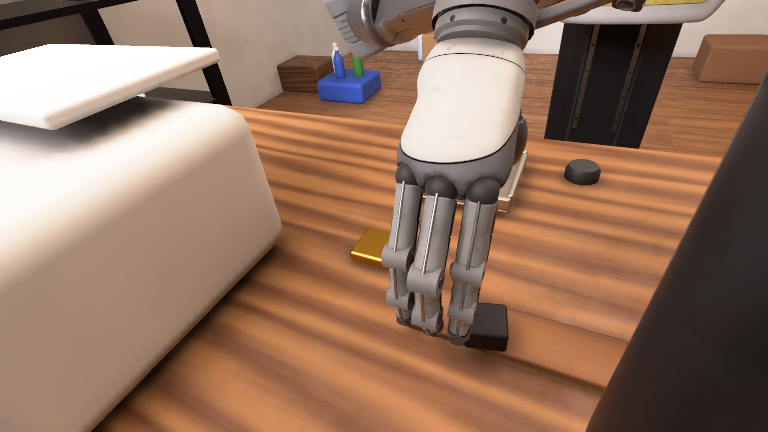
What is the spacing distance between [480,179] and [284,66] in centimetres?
329.2

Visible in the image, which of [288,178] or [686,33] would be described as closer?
[288,178]

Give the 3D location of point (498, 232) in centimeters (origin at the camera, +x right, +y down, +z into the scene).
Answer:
(13.6, 2.0, 44.7)

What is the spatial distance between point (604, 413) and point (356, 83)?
2864 mm

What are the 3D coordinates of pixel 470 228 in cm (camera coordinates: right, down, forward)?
(4.8, 0.7, 21.1)

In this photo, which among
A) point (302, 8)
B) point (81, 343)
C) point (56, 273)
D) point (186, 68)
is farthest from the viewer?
point (302, 8)

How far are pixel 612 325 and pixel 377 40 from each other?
39.7 cm

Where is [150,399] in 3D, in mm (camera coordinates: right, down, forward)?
(-199, 157, 323)

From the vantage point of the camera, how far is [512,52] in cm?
22.8

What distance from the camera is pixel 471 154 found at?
7.98 inches

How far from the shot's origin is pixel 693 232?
0.084 meters

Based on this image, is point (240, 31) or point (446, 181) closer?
point (446, 181)

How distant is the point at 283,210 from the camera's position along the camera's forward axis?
52.6cm

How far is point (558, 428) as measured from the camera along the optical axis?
10.79 inches

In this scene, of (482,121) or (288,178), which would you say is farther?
(288,178)

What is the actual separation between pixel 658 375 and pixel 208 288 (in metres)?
0.357

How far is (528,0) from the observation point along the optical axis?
8.69 inches

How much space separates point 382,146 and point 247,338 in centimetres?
39.4

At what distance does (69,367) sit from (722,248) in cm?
35.8

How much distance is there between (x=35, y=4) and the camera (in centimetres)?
139.9

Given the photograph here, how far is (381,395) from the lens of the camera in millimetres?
306

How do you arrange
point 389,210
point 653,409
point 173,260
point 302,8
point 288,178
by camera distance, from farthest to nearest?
point 302,8 → point 288,178 → point 389,210 → point 173,260 → point 653,409

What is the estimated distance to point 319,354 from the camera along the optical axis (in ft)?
1.119
